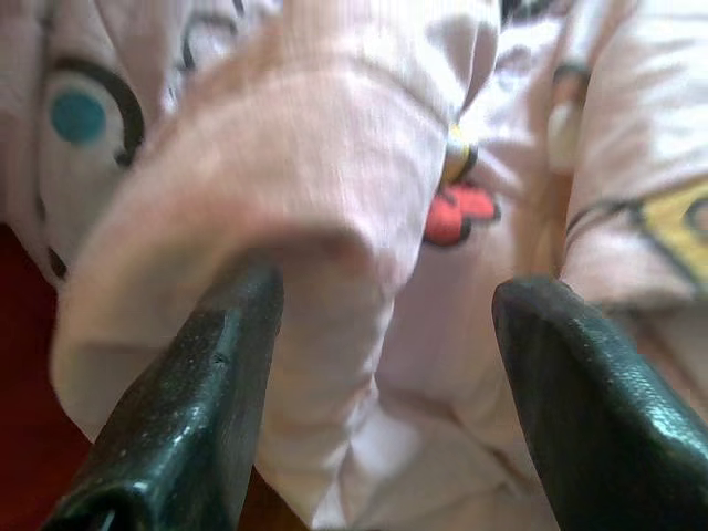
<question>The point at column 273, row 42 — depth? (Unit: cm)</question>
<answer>Looks like 11.5 centimetres.</answer>
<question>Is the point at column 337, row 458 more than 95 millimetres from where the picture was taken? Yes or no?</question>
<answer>yes</answer>
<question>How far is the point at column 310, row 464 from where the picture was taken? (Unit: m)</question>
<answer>Roughly 0.186 metres.</answer>
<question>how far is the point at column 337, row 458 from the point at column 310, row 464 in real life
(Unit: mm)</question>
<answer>I'd say 12 millimetres.</answer>
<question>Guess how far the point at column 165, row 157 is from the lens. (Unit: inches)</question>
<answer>It's roughly 4.6 inches from the lens.</answer>
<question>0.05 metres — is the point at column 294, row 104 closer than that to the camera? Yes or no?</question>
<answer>no</answer>
